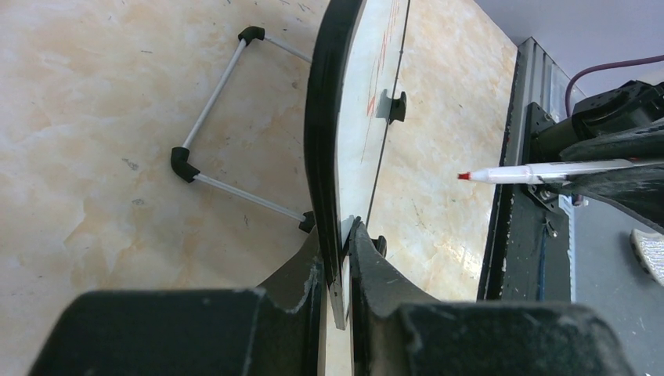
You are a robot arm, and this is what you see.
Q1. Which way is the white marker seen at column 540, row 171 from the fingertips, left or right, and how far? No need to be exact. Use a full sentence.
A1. The TCP must translate sideways to align with the white marker seen at column 540, row 171, by 10 cm right.

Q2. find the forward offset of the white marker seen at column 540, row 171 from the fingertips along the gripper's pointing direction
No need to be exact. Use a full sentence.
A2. The approach depth from the fingertips to the white marker seen at column 540, row 171 is about 3 cm.

